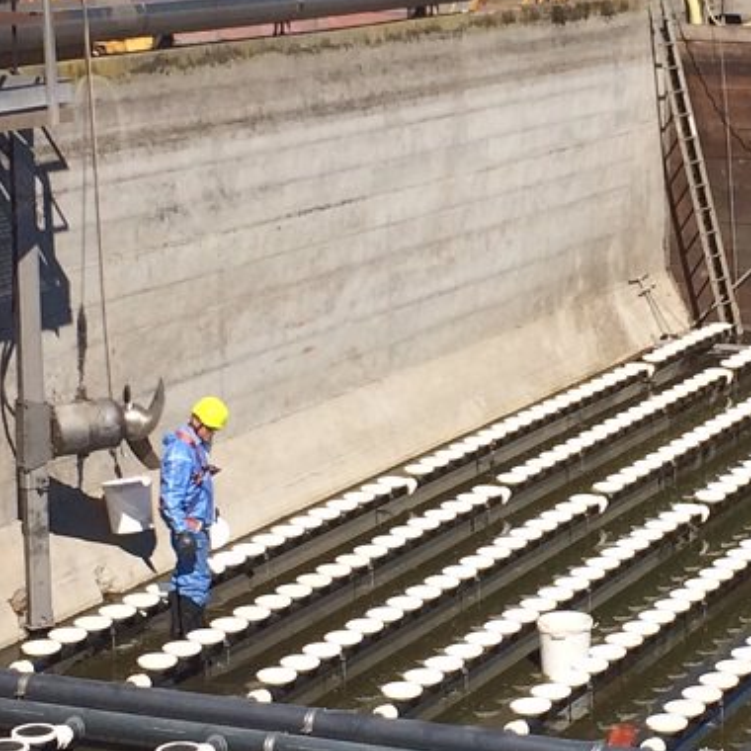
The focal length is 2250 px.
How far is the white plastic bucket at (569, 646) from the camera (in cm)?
1162.5
